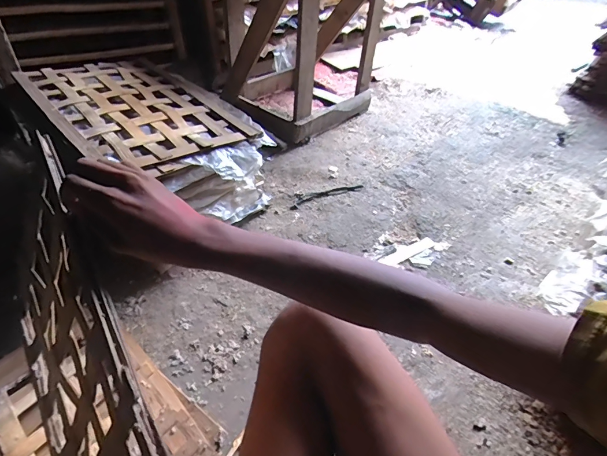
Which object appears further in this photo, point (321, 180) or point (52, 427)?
point (321, 180)

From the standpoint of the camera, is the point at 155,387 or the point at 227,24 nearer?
the point at 155,387

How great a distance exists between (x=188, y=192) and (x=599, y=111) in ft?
6.017

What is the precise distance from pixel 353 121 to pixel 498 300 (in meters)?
0.921

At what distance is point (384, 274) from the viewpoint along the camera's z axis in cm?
36.5

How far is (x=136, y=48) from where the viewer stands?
56.12 inches

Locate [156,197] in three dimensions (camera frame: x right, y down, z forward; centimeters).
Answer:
(-14.1, -3.0, 34.5)

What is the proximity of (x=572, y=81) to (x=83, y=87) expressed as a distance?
90.22 inches

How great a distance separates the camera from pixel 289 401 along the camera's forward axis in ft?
1.479

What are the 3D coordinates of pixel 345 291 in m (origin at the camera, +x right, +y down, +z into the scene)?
(0.042, 0.063, 0.357)

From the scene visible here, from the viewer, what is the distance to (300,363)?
0.459m

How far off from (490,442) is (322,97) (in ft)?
4.766

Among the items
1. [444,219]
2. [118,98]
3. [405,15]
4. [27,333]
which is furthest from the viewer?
[405,15]

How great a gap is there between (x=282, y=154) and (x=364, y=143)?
1.024ft

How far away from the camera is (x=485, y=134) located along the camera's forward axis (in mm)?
1411

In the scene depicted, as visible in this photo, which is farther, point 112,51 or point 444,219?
point 112,51

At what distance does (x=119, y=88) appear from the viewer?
0.876 metres

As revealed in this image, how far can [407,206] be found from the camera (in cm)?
104.2

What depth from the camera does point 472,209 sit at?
3.366ft

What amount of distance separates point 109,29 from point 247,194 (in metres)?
1.013

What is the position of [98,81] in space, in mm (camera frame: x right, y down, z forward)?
(-510, -365, 894)

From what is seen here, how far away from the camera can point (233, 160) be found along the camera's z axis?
76.3 cm

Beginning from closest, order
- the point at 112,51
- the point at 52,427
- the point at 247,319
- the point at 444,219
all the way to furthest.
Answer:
1. the point at 52,427
2. the point at 247,319
3. the point at 444,219
4. the point at 112,51
